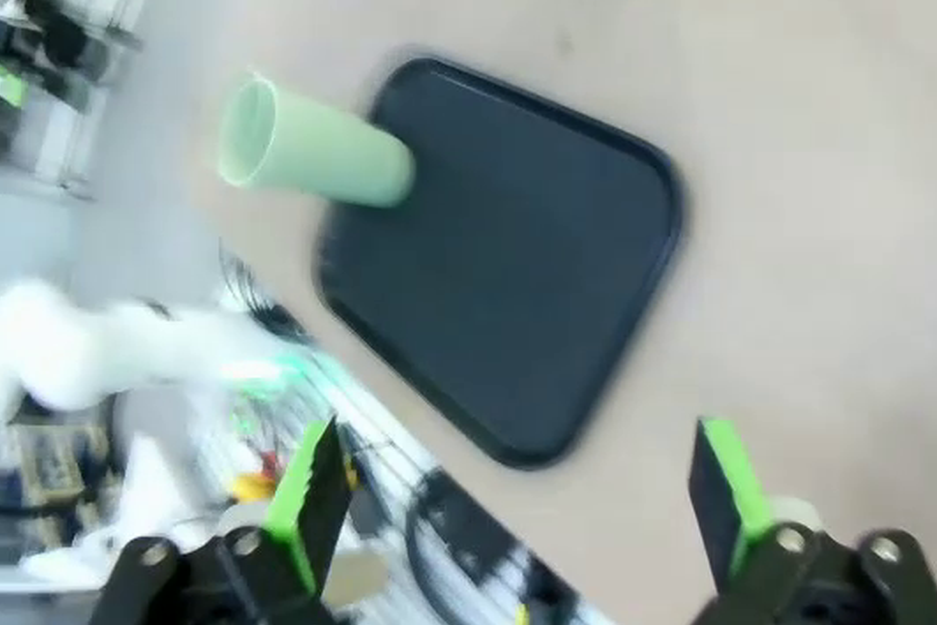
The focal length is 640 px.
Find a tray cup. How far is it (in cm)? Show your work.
Location: (306, 149)
Opposite edges: (299, 191), (334, 108)
Apparent span = sqrt((334 - 299)^2 + (191 - 108)^2) = 90 px
Actual span ≈ 7.3 cm
Distance from the camera = focal length * actual span / apparent span = 640 * 7.3 / 90 = 51.9 cm
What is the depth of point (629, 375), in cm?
43.8
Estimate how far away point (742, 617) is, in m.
0.087
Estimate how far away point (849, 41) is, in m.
0.365
